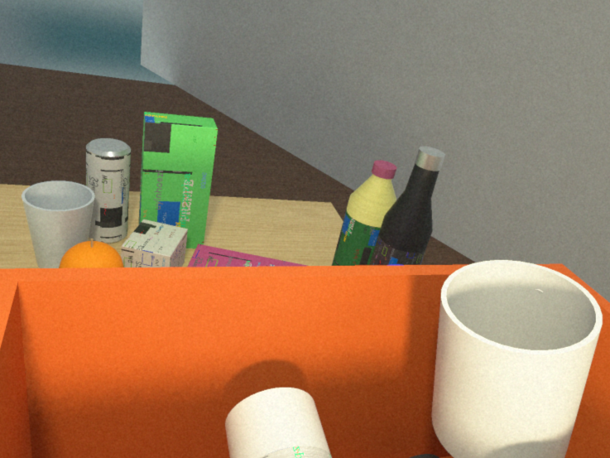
**Question:** what depth is the can at (108,188) at
Answer in m.
**Answer:** Approx. 0.654 m

**Question:** Which of these two is further from the camera: the mug at (505,384), the cup at (57,224)?
**Answer:** The cup

**Question:** Range to the box at (177,171)? Answer in m.
**Answer:** Approx. 0.662 m

**Question:** Estimate the camera's range to the point at (564,427). Answer in m.
**Answer:** Approx. 0.291 m

